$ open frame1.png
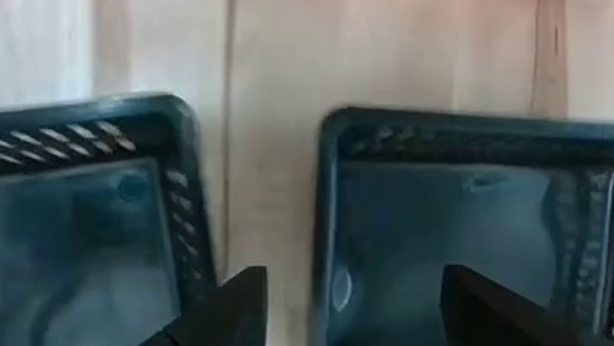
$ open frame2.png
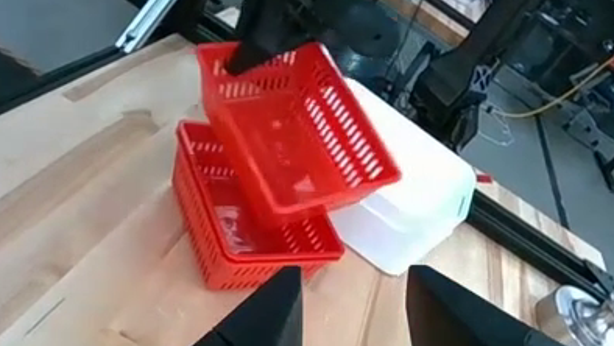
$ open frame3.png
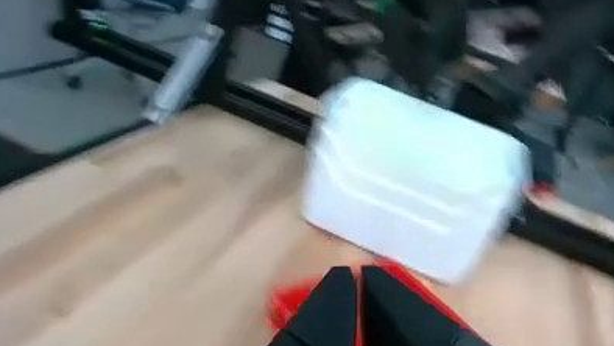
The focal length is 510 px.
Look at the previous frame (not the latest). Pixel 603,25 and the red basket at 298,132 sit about 3737 millimetres from each other.
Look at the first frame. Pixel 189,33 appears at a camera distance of 176 millimetres.
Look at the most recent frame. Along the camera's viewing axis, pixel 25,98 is 2177 millimetres out.
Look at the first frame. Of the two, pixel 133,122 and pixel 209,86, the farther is pixel 209,86.
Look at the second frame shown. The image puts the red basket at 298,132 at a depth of 451 millimetres.
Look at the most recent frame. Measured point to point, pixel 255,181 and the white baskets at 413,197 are 185 millimetres apart.
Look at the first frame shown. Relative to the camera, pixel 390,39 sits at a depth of 190 millimetres.
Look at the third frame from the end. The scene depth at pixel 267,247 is 185 millimetres.
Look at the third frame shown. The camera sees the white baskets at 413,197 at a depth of 451 millimetres.
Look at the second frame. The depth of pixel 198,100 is 595 millimetres.
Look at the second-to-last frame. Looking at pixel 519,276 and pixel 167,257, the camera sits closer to pixel 167,257.
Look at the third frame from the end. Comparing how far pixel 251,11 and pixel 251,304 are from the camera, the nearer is pixel 251,304.
